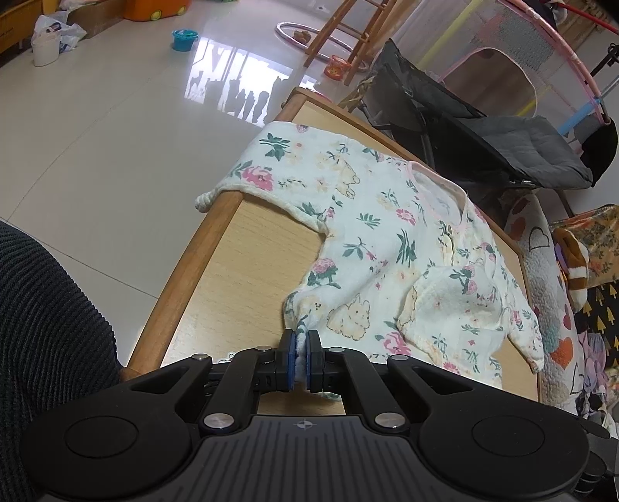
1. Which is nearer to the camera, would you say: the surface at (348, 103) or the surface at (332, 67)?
surface at (348, 103)
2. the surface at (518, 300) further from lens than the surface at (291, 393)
yes
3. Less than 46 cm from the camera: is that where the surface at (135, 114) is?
no
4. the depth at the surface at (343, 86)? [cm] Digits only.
160.4
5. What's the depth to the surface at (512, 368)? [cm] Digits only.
28.2
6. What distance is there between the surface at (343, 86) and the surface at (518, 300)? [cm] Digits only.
167.0
